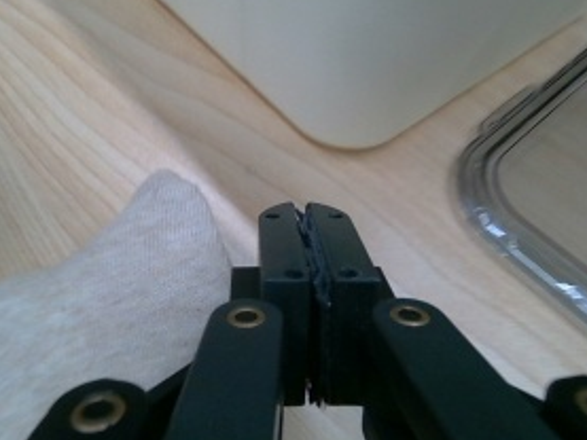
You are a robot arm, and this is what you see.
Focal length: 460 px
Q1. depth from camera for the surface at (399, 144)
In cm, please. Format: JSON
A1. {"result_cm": 17.6}

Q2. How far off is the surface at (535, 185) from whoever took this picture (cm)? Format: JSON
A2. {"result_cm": 17.2}

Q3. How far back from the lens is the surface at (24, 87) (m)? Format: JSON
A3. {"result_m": 0.169}

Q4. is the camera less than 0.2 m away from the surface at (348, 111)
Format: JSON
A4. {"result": true}

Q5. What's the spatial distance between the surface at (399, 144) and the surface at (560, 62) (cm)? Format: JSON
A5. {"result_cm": 9.8}

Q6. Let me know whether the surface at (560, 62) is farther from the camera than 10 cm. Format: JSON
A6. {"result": true}

